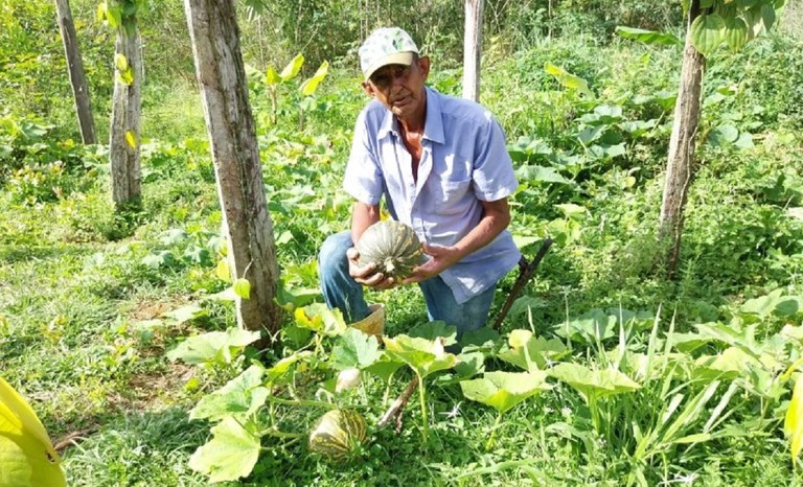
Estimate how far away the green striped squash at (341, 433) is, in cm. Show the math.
Endpoints: (309, 435), (366, 435)
Actual size ≈ 21.3 cm
Size in pixels = 366 − 309 = 57 px
Focal length ≈ 610 px
Depth = focal length × actual size ÷ size in pixels = 610 × 21.3 ÷ 57 = 227.9 cm
